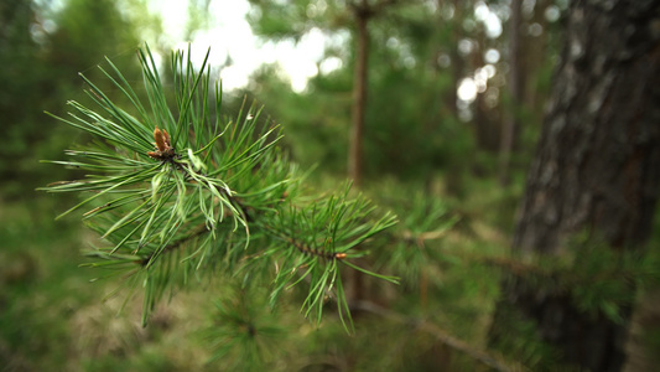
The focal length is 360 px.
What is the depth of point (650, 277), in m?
1.304
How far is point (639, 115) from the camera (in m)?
1.638
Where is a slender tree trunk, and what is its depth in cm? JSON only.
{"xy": [359, 94], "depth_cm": 196.3}
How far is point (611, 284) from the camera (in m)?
1.343
